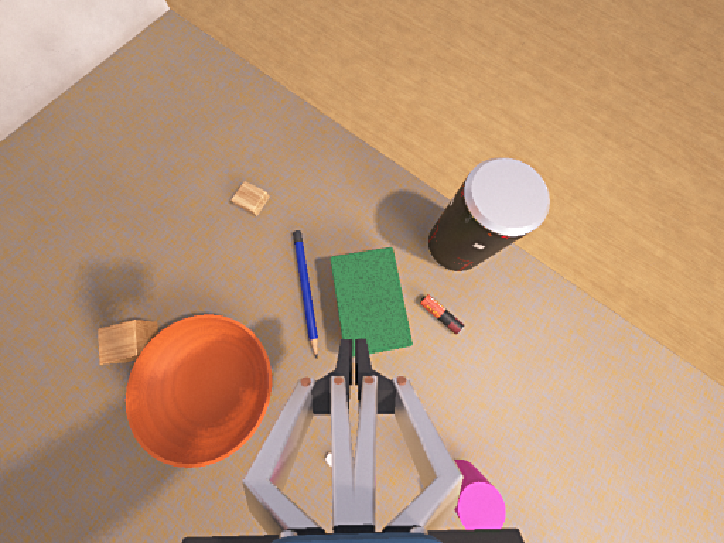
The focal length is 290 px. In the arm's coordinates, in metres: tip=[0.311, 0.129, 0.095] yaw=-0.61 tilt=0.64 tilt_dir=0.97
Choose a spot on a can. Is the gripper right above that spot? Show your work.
Can: at (488, 214)
Where the gripper would land, going straight down: (354, 346)
Gap right in the image ≈ 0.099 m
Gap up in the image ≈ 0.095 m
Image right, in the arm's axes = (cos(yaw), sin(yaw)) = (cos(-0.61), sin(-0.61)) = (0.820, -0.573)
Image up, in the arm's axes = (-sin(yaw), cos(yaw)) = (0.573, 0.820)
Move = gap right * image right + gap up * image up = 0.099 * (0.820, -0.573) + 0.095 * (0.573, 0.820) = (0.136, 0.021) m
Target = tip + move = (0.311, 0.129) + (0.136, 0.021) = (0.447, 0.150) m
Distance to move = sqrt(0.136^2 + 0.021^2) = 0.138 m
Lined up (within 0.02 m)? 0.138 >= 0.02, so no
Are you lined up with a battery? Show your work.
Battery: at (441, 314)
Where the gripper would land, going straight down: (354, 346)
Gap right in the image ≈ 0.092 m
Gap up in the image ≈ 0.031 m
Image right, in the arm's axes = (cos(yaw), sin(yaw)) = (cos(-0.61), sin(-0.61)) = (0.820, -0.573)
Image up, in the arm's axes = (-sin(yaw), cos(yaw)) = (0.573, 0.820)
Move = gap right * image right + gap up * image up = 0.092 * (0.820, -0.573) + 0.031 * (0.573, 0.820) = (0.093, -0.027) m
Target = tip + move = (0.311, 0.129) + (0.093, -0.027) = (0.404, 0.102) m
Distance to move = sqrt(0.093^2 + (-0.027)^2) = 0.097 m
Lined up (within 0.02 m)? 0.097 >= 0.02, so no
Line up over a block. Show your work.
Block: at (250, 198)
Where the gripper would land, going straight down: (354, 346)
Gap right in the image ≈ -0.118 m
Gap up in the image ≈ 0.164 m
Image right, in the arm's axes = (cos(yaw), sin(yaw)) = (cos(-0.61), sin(-0.61)) = (0.820, -0.573)
Image up, in the arm's axes = (-sin(yaw), cos(yaw)) = (0.573, 0.820)
Move = gap right * image right + gap up * image up = -0.118 * (0.820, -0.573) + 0.164 * (0.573, 0.820) = (-0.003, 0.202) m
Target = tip + move = (0.311, 0.129) + (-0.003, 0.202) = (0.308, 0.331) m
Distance to move = sqrt((-0.003)^2 + 0.202^2) = 0.202 m
Lined up before moving (within 0.02 m)? 0.202 >= 0.02, so no
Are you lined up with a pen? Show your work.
Pen: at (306, 290)
Where the gripper would land, going straight down: (354, 346)
Gap right in the image ≈ -0.052 m
Gap up in the image ≈ 0.057 m
Image right, in the arm's axes = (cos(yaw), sin(yaw)) = (cos(-0.61), sin(-0.61)) = (0.820, -0.573)
Image up, in the arm's axes = (-sin(yaw), cos(yaw)) = (0.573, 0.820)
Move = gap right * image right + gap up * image up = -0.052 * (0.820, -0.573) + 0.057 * (0.573, 0.820) = (-0.010, 0.077) m
Target = tip + move = (0.311, 0.129) + (-0.010, 0.077) = (0.301, 0.206) m
Distance to move = sqrt((-0.010)^2 + 0.077^2) = 0.078 m
Lined up (within 0.02 m)? 0.078 >= 0.02, so no
